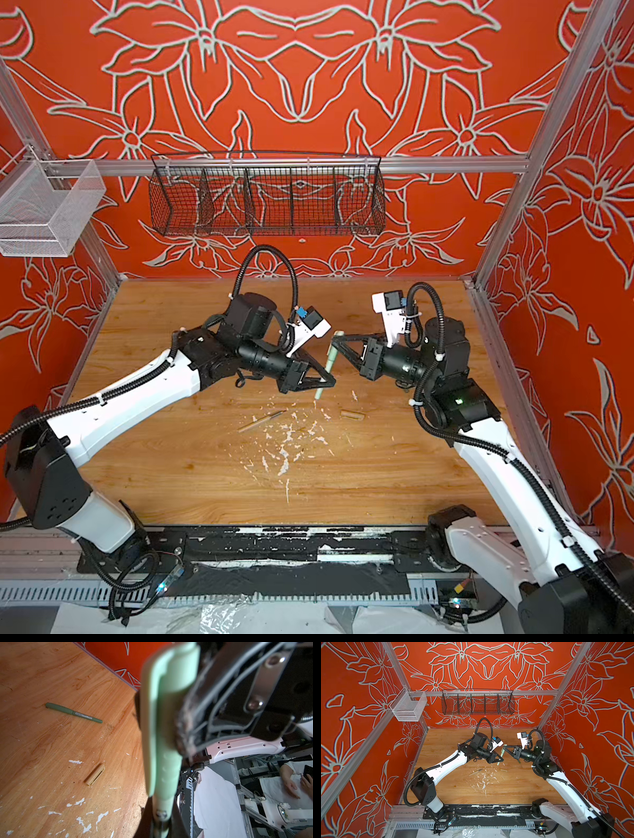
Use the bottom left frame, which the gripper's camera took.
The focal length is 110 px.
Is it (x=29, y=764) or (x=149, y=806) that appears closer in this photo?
(x=149, y=806)

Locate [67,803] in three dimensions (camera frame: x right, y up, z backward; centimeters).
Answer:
(-20.3, -13.9, -24.3)

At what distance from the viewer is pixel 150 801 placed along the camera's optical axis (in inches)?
3.21

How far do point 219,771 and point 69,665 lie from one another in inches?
32.69

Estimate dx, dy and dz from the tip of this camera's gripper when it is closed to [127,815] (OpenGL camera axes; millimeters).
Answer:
(-85, -148, -202)

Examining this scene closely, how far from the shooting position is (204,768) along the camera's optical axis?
0.38 m

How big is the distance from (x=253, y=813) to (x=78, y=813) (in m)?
0.85

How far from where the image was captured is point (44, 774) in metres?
0.24

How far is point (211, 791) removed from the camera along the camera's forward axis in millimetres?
533

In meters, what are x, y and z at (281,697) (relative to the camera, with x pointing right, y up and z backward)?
(0.075, 0.022, -0.067)

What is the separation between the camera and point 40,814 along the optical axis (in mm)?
216

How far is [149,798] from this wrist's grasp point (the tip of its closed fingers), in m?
0.01

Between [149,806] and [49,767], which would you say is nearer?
[149,806]

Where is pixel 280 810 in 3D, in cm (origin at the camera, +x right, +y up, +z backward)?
(73.4, -42.0, -66.5)

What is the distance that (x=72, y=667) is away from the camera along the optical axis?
391 mm

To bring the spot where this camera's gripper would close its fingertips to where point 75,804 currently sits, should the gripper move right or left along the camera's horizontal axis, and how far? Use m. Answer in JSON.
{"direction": "left", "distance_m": 0.189}

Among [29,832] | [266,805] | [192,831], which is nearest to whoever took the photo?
[29,832]

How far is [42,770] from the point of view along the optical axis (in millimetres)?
243

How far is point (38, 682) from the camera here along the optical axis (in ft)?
1.02

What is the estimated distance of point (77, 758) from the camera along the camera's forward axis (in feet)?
0.94

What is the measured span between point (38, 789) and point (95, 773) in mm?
103

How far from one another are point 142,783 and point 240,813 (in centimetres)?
59.2

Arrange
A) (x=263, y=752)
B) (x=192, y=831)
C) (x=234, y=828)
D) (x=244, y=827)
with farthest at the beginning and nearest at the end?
(x=244, y=827)
(x=234, y=828)
(x=192, y=831)
(x=263, y=752)

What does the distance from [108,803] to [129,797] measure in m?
0.06

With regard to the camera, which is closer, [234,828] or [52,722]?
[52,722]

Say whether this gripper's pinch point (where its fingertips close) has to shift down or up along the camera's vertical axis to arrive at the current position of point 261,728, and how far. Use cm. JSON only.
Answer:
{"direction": "up", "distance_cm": 5.6}

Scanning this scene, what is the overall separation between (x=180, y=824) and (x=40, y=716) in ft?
1.30
